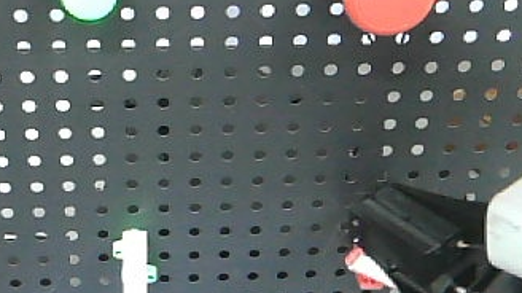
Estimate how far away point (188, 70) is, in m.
0.365
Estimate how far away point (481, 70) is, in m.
0.374
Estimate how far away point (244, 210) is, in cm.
40.2
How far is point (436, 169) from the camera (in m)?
0.401
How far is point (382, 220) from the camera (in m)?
0.376
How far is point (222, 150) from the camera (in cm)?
38.4
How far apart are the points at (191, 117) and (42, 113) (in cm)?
7.1
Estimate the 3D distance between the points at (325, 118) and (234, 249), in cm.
8.9
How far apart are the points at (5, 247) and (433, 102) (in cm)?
22.9
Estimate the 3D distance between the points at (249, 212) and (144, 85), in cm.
9.2
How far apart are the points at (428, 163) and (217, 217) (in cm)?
11.1
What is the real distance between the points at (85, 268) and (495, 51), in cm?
23.5
